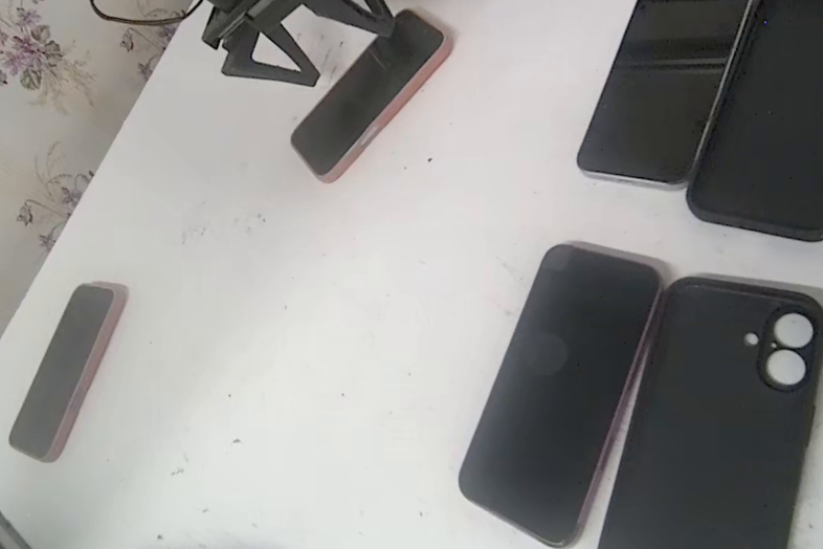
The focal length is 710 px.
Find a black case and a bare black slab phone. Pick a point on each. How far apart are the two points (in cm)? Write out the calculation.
Black case: pixel (799, 102), depth ~ 38.3 cm
Bare black slab phone: pixel (582, 325), depth ~ 39.0 cm
Offset across the image ~ 16.2 cm
Depth offset = 39.0 - 38.3 = 0.7 cm
Straight-line distance = sqrt(offset across the image**2 + depth offset**2) = sqrt(16.2**2 + 0.7**2) = 16.2 cm
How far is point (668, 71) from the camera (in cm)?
43.5
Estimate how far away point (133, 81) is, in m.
0.884
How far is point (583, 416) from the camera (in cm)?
36.8
